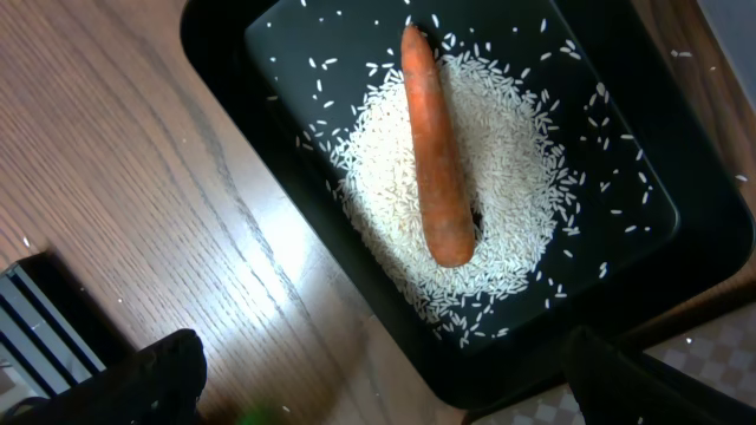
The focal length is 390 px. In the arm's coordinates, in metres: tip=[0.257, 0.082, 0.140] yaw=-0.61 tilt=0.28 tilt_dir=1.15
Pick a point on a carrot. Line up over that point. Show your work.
Carrot: pixel (444, 204)
Where the gripper would land: (392, 224)
Gap right in the picture ≈ 0.030 m
Gap up in the picture ≈ 0.017 m
Picture right, in the arm's axes = (cos(yaw), sin(yaw)) = (cos(-0.61), sin(-0.61)) = (0.820, -0.573)
Picture up, in the arm's axes = (-sin(yaw), cos(yaw)) = (0.573, 0.820)
Move = gap right · picture right + gap up · picture up = 0.030 · (0.820, -0.573) + 0.017 · (0.573, 0.820) = (0.034, -0.003) m
Goal = tip + move = (0.257, 0.082) + (0.034, -0.003) = (0.291, 0.079) m
Distance to move = √(0.034² + (-0.003)²) = 0.034 m
Lined up before the move (within 0.02 m)? 0.034 ≥ 0.02, so no
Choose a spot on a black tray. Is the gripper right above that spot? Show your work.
Black tray: pixel (478, 377)
Where the gripper would land: (392, 224)
Gap right in the picture ≈ 0.057 m
Gap up in the picture ≈ -0.093 m
Picture right, in the arm's axes = (cos(yaw), sin(yaw)) = (cos(-0.61), sin(-0.61)) = (0.820, -0.573)
Picture up, in the arm's axes = (-sin(yaw), cos(yaw)) = (0.573, 0.820)
Move = gap right · picture right + gap up · picture up = 0.057 · (0.820, -0.573) + (-0.093) · (0.573, 0.820) = (-0.007, -0.109) m
Goal = tip + move = (0.257, 0.082) + (-0.007, -0.109) = (0.250, -0.027) m
Distance to move = √((-0.007)² + (-0.109)²) = 0.109 m
Lined up (within 0.02 m)? 0.109 ≥ 0.02, so no
